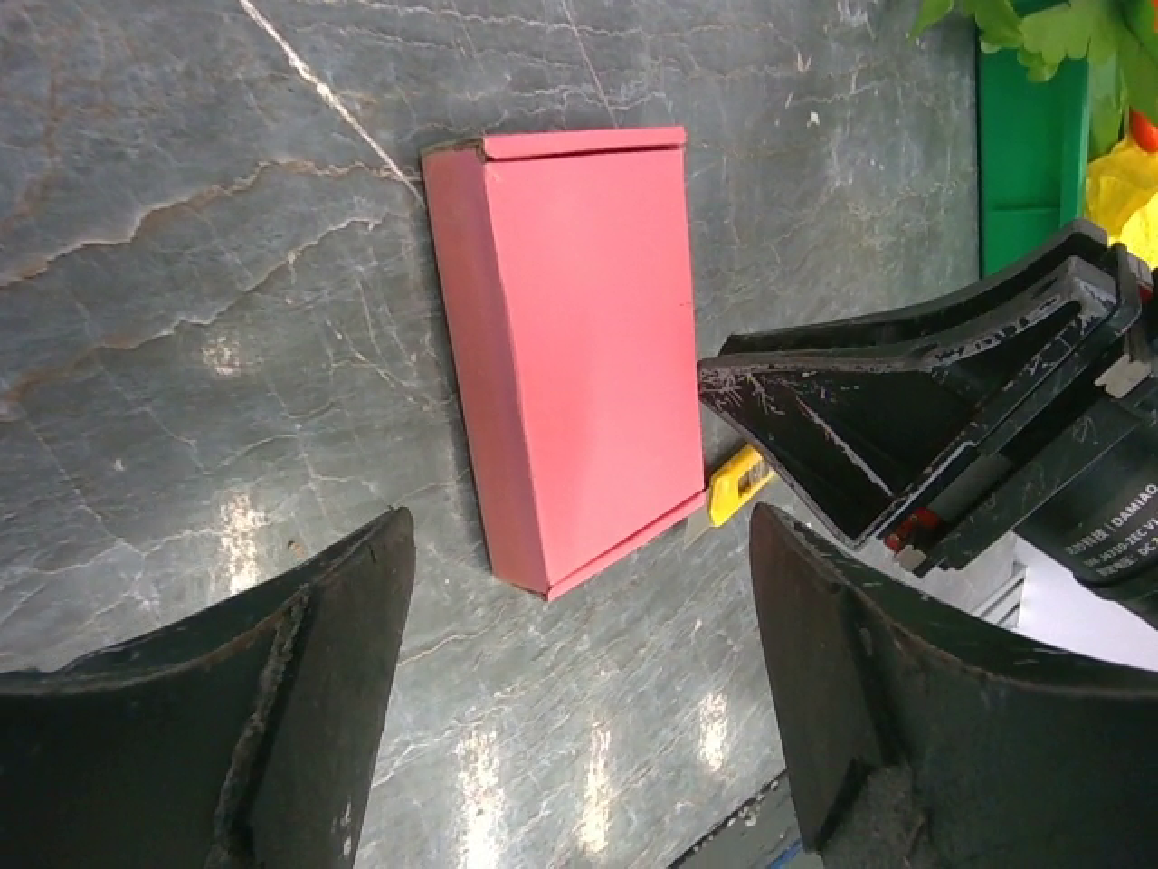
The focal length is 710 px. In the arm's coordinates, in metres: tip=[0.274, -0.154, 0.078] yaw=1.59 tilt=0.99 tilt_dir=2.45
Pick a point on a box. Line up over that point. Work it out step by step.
Box: at (570, 344)
Where the gripper would land: (403, 474)
Gap right in the image ≈ 0.039 m
Gap up in the image ≈ 0.035 m
Image right, in the arm's axes = (cos(yaw), sin(yaw)) = (cos(1.59), sin(1.59)) = (-0.019, 1.000)
Image up, in the arm's axes = (-sin(yaw), cos(yaw)) = (-1.000, -0.019)
Move = gap right × image right + gap up × image up = 0.039 × (-0.019, 1.000) + 0.035 × (-1.000, -0.019) = (-0.036, 0.038) m
Goal = tip + move = (0.274, -0.154) + (-0.036, 0.038) = (0.238, -0.116) m
Length of the move = √((-0.036)² + 0.038²) = 0.052 m
Lined up to begin with (within 0.02 m)? 0.052 ≥ 0.02, so no
